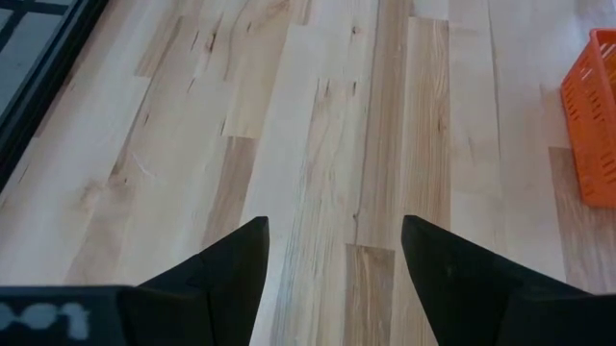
- Q: fingertip offset to the basket @ (589, 83) in gripper frame, in cm?
- Right: 22.6 centimeters; up: 4.0 centimeters; forward: 17.7 centimeters.
